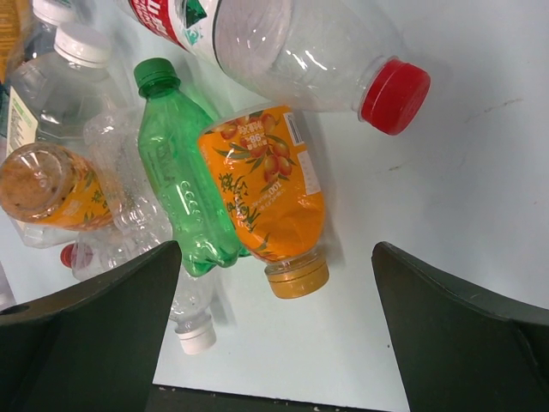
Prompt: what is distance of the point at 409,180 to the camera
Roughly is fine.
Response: 8 inches

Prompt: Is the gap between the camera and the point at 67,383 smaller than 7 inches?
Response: yes

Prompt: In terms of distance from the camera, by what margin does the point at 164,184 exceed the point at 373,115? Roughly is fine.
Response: 3 inches

